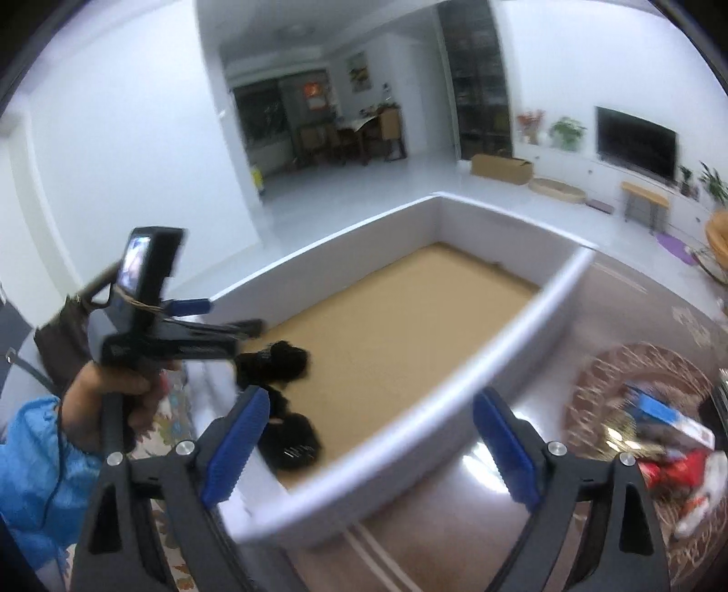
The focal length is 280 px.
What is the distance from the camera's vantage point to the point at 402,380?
33.2 centimetres

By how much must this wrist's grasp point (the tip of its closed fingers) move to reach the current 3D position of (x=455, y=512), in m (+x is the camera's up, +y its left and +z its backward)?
(-0.153, -0.083, -0.078)

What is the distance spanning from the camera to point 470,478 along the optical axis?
0.231m

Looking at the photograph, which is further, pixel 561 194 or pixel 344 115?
pixel 344 115

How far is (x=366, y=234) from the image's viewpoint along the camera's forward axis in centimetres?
45.5

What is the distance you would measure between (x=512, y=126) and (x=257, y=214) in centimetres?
325.3

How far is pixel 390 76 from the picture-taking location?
3.354m

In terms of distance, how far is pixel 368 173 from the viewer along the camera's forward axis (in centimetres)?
355.2

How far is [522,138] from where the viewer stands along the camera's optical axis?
2335mm

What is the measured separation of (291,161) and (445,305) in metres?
5.237

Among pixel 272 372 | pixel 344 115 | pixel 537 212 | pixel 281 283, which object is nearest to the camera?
pixel 272 372

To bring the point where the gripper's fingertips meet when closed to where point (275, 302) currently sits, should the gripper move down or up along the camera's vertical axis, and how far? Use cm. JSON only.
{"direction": "up", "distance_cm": 5.2}

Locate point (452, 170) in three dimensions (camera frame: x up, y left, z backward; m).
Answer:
(1.775, -1.077, -3.085)

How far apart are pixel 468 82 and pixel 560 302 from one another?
3657mm

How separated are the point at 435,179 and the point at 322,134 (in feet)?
9.494

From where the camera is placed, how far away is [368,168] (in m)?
3.830

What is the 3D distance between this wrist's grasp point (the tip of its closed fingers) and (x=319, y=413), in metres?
0.211

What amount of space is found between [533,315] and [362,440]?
21.6cm

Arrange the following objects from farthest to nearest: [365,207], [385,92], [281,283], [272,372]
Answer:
[385,92]
[365,207]
[281,283]
[272,372]

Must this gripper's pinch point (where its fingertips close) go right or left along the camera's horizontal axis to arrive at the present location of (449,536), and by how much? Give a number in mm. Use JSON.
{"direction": "right", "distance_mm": 75}

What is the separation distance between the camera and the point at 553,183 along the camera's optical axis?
7.119ft

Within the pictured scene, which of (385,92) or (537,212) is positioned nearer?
(537,212)

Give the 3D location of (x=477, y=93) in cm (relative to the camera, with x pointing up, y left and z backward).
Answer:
(261.2, -133.2, -240.1)

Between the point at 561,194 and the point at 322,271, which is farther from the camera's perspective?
the point at 561,194

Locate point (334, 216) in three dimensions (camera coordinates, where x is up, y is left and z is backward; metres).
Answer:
(0.857, 0.284, -2.416)

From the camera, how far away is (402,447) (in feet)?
0.573

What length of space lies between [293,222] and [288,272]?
238.2 cm
